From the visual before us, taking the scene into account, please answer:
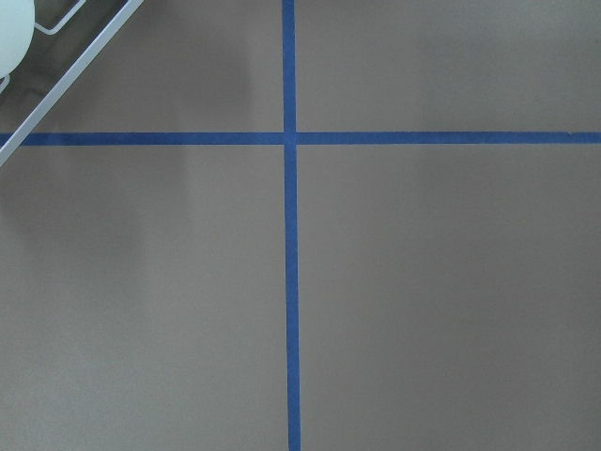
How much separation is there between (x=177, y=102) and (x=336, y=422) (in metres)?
0.292

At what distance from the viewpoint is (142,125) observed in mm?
345

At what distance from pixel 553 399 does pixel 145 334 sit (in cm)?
35.1

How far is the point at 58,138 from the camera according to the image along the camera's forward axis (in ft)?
1.121

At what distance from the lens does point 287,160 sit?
0.354 metres

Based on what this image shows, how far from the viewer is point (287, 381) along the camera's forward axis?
0.362 meters

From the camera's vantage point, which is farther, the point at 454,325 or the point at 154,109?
the point at 454,325

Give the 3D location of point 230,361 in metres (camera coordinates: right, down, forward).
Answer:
(-0.058, 0.109, 0.358)

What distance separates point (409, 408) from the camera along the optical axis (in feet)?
1.211

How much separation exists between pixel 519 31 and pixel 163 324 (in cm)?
37.9

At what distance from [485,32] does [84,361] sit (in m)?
0.423

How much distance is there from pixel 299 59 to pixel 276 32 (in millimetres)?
28

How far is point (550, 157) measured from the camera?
14.45 inches

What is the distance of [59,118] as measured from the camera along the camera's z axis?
1.117 feet

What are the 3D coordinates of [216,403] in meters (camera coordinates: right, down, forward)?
(-0.069, 0.144, 0.359)

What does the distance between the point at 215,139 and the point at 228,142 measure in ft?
0.035

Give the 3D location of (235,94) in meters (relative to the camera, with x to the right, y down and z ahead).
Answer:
(-0.052, -0.107, 0.349)

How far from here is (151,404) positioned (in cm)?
35.6

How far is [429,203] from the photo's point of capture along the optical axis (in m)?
0.362
